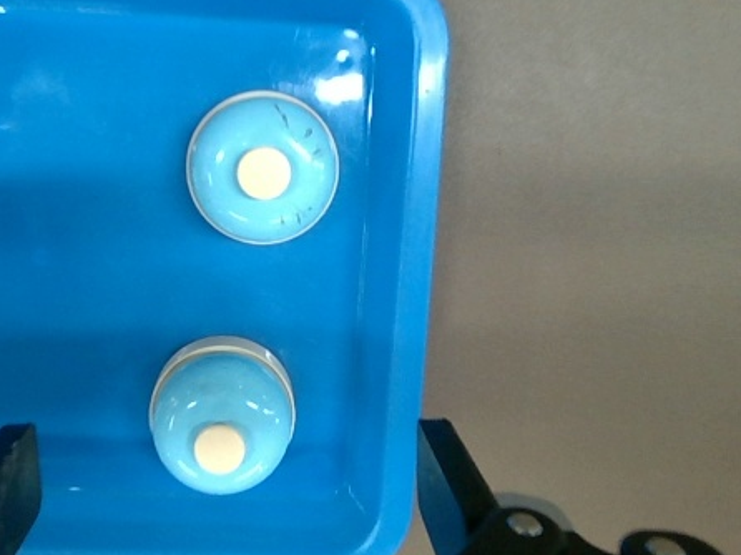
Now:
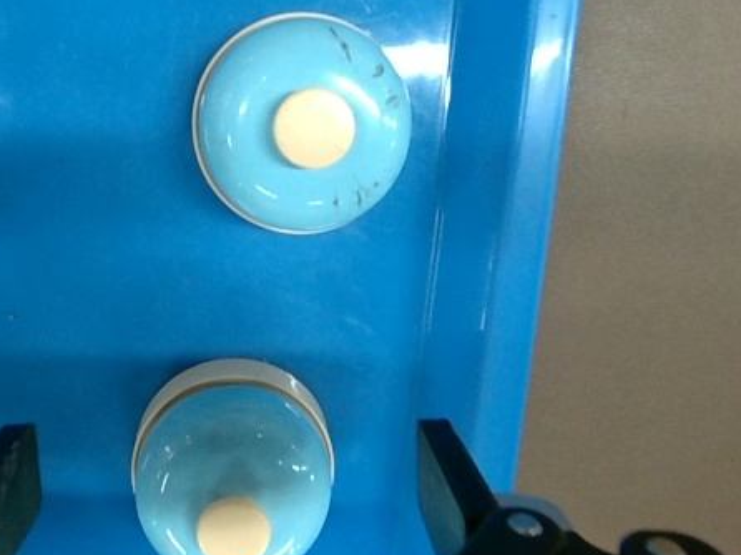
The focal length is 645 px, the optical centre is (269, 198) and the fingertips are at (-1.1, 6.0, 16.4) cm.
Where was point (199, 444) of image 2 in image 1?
[195, 394]
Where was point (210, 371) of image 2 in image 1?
[205, 344]
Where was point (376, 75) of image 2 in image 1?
[307, 135]
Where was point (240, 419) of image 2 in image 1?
[226, 376]
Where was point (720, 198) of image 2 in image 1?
[574, 211]
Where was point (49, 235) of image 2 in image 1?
[88, 248]
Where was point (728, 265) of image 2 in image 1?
[582, 259]
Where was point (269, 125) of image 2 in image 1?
[235, 171]
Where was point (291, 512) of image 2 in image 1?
[261, 439]
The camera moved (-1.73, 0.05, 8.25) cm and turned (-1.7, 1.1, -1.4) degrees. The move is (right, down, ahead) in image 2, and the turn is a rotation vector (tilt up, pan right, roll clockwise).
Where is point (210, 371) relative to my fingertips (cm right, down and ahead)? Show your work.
Match in image 1: (205, 344)
Lens distortion: small
Without the rotation = (205, 344) rotated by (1.7, -1.1, 1.4) degrees = (190, 323)
Parallax in y = 323 − 371 = -48 px
Pixels from centre = 323 − 198 = 125 px
Depth = (focal length × move down − pixels from centre × move ahead) ÷ parallax = (645 × 0.05 − 125 × 8.25) ÷ (-48) = (32.25 − 1031.25) ÷ (-48) = -999 ÷ (-48) = 20.8 cm
Right of the camera = (x − centre x) × depth ÷ focal length = (210 − 269) × 20.8 ÷ 645 = -1.9 cm
Down from the camera = (y − centre y) × depth ÷ focal length = (371 − 198) × 20.8 ÷ 645 = 5.6 cm
From the fingertips = (right, down, depth) − fingertips = (-1.9, 5.6, 20.8) − (-1.1, 6.0, 16.4) = (-0.8, -0.4, 4.4) cm
Between the fingers? no
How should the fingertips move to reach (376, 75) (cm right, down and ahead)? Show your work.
Match in image 1: (307, 135)
Lens distortion: small
Without the rotation = (307, 135) rotated by (1.7, -1.1, 1.4) degrees = (296, 116)
Parallax in x = 296 − 376 = -80 px
Pixels from centre = 296 − 269 = 27 px
Depth = (focal length × move right − pixels from centre × move ahead) ÷ parallax = (645 × (-1.73) − 27 × 8.25) ÷ (-80) = (-1115.85 − 222.75) ÷ (-80) = -1338.6 ÷ (-80) = 16.7 cm
Right of the camera = (x − centre x) × depth ÷ focal length = (376 − 269) × 16.7 ÷ 645 = 2.8 cm
Down from the camera = (y − centre y) × depth ÷ focal length = (75 − 198) × 16.7 ÷ 645 = -3.2 cm
From the fingertips = (right, down, depth) − fingertips = (2.8, -3.2, 16.7) − (-1.1, 6.0, 16.4) = (3.9, -9.2, 0.3) cm
Between the fingers? no
